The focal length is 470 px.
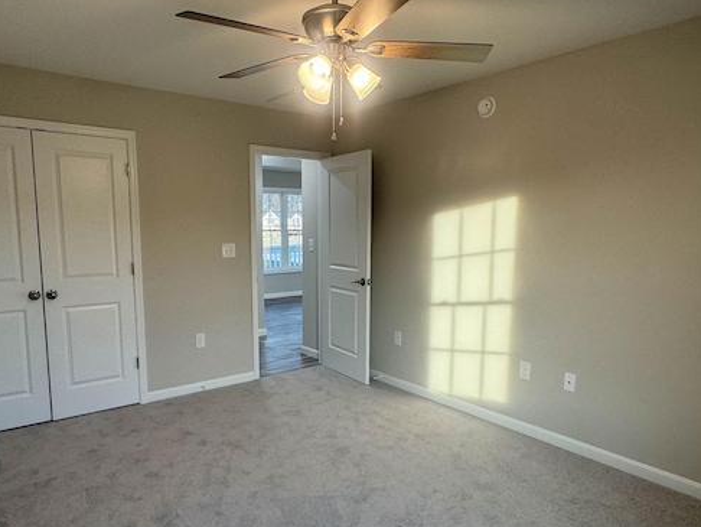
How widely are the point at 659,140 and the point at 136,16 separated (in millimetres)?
2723

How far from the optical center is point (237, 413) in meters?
3.44

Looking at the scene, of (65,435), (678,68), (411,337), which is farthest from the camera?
(411,337)

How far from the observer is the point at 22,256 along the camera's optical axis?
3.09 metres

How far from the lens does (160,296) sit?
3.68 m

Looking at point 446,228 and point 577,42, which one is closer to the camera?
point 577,42

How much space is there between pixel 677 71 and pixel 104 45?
3051mm

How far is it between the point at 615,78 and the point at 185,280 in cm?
323

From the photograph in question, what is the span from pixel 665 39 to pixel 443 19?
1142 mm

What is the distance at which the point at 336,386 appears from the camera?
4.05 meters

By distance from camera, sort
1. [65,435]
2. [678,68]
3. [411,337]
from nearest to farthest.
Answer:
[678,68]
[65,435]
[411,337]

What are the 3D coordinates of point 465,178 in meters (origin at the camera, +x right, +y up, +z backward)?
(0.82, 0.61, -3.46)

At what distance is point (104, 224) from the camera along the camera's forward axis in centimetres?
340

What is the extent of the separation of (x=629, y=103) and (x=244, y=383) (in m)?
3.46

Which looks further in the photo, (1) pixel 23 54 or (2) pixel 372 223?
(2) pixel 372 223

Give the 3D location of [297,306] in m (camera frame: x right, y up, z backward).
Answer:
(-0.90, -0.75, -7.97)

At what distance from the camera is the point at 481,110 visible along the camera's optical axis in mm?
3327

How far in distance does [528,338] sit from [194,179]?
9.15 ft

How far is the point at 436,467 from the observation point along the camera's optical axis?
8.82ft

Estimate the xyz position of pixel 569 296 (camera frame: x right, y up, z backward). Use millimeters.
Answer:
(1338, -209, -2917)

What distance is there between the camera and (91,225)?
11.0 ft

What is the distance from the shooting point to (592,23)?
2477mm

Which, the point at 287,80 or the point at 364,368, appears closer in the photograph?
the point at 287,80
